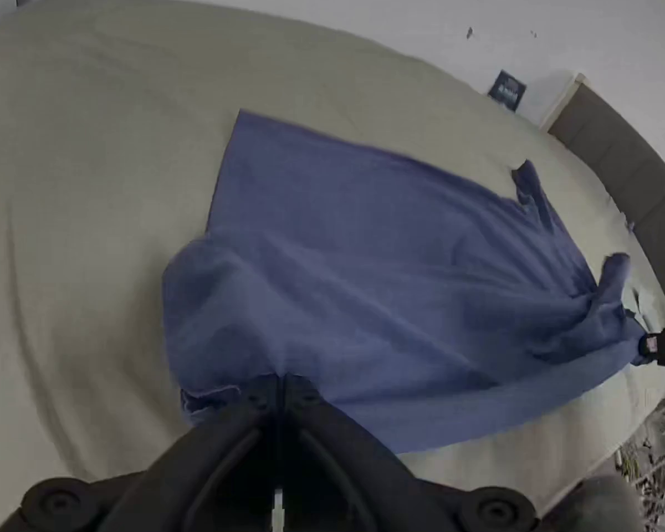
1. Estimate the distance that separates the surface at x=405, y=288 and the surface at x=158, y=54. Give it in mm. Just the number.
456
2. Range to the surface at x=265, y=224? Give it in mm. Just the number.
232
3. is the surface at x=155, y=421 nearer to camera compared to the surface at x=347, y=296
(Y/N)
Y
